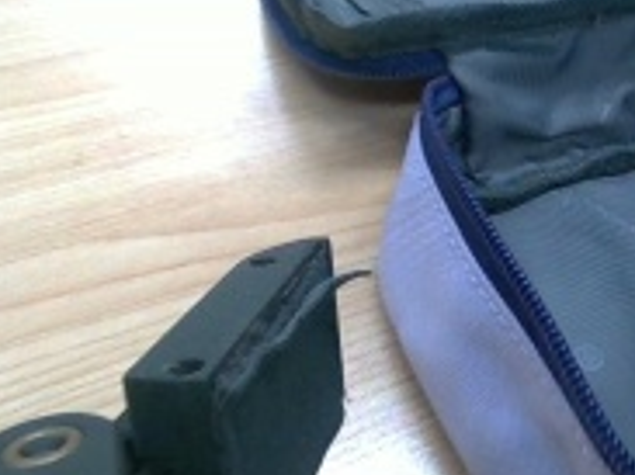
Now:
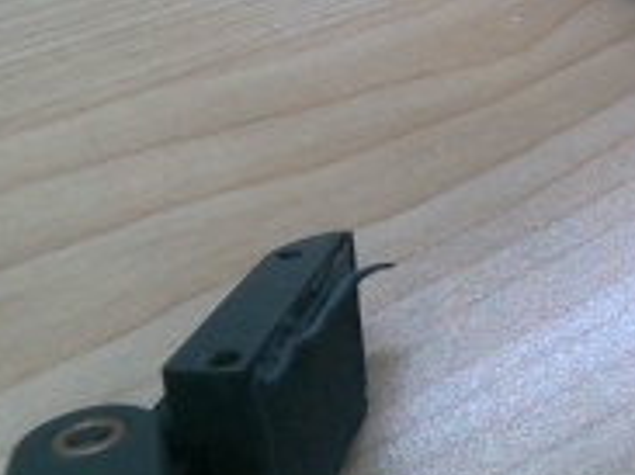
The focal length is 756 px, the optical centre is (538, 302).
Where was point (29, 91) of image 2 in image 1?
out of view
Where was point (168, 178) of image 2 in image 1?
out of view
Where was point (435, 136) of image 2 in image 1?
out of view
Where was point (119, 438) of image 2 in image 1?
on the gripper
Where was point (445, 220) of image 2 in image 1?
out of view
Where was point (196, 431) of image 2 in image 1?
on the gripper
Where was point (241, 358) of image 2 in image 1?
on the gripper
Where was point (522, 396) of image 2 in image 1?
out of view
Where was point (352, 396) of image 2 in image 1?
on the gripper
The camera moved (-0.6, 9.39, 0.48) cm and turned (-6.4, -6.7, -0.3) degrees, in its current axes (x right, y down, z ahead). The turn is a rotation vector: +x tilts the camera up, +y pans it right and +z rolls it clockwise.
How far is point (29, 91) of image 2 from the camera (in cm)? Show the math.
Match in image 1: out of view, so can't triangulate
Estimated depth ≈ 12.5 cm
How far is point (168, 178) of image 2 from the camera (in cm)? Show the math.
Match in image 1: out of view, so can't triangulate
Estimated depth ≈ 12.0 cm
